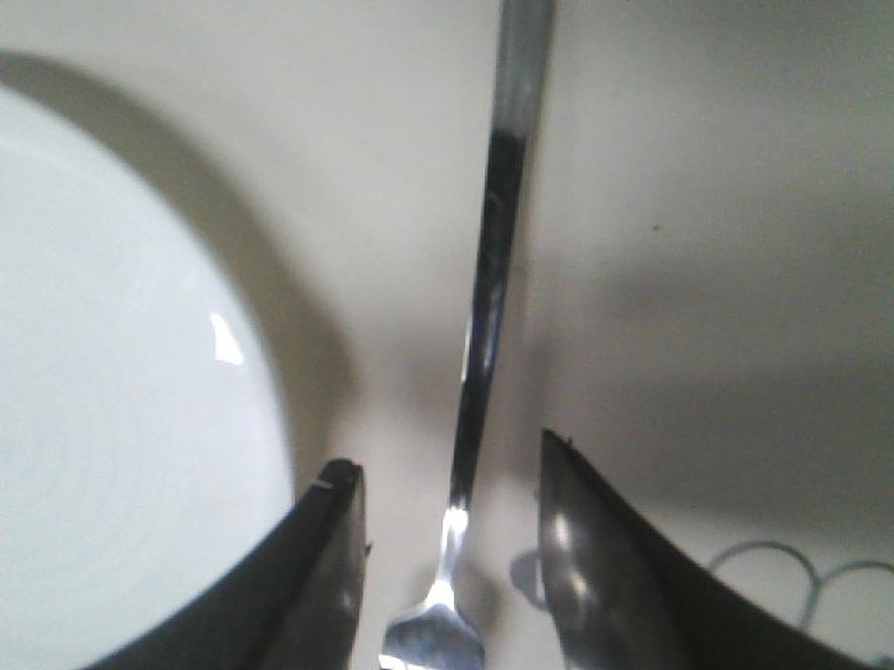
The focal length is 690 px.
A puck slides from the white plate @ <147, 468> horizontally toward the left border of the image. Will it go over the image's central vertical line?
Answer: no
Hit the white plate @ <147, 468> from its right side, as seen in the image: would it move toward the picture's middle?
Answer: no
